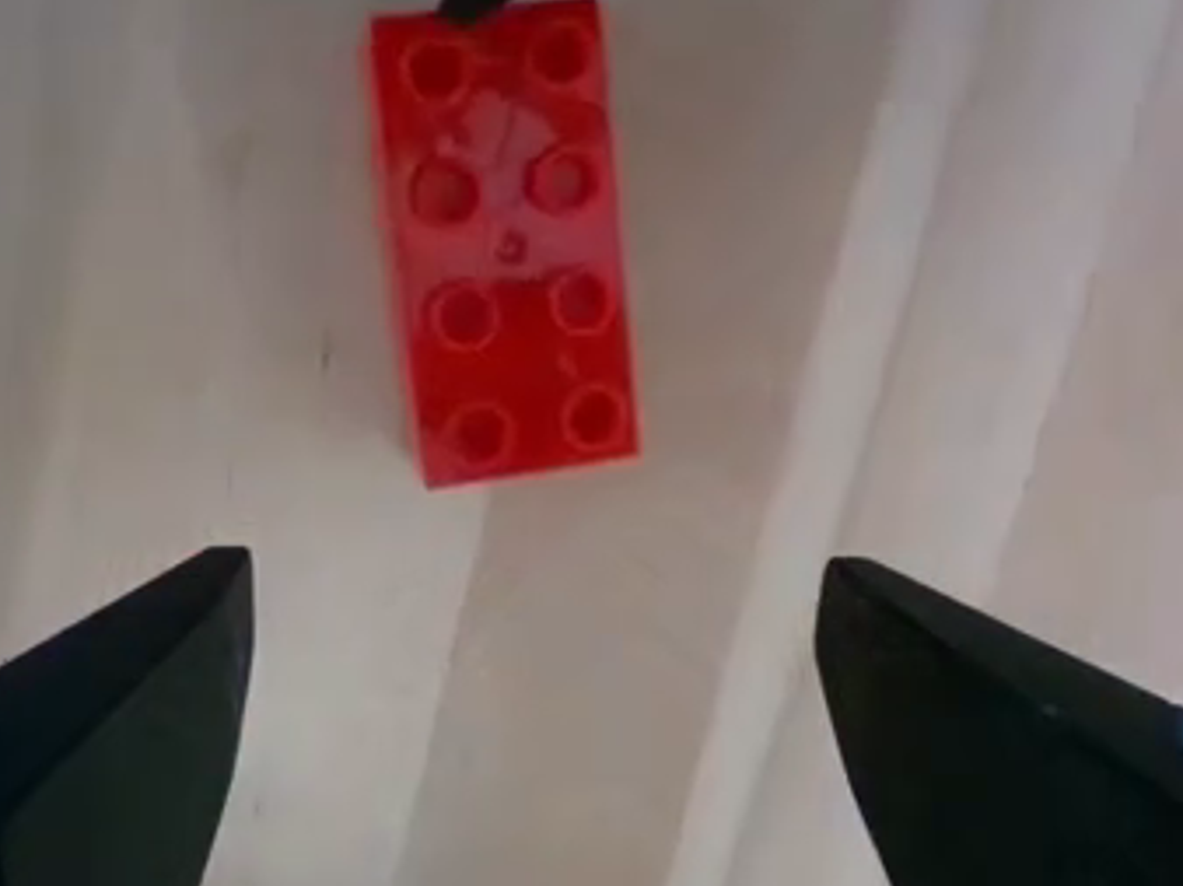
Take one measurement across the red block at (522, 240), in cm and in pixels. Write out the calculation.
Physical size: about 3.1 cm
Edges: (390, 253), (616, 231)
Apparent size = sqrt((616 - 390)^2 + (253 - 231)^2) = 227 px
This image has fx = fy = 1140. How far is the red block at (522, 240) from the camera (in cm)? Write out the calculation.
Depth = focal length * physical size / apparent size = 1140 * 3.1 / 227 = 15.6 cm
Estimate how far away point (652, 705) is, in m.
0.187
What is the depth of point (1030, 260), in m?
0.183
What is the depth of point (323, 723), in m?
0.179
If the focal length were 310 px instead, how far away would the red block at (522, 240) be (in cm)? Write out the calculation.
Depth = focal length * physical size / apparent size = 310 * 3.1 / 227 = 4.2 cm
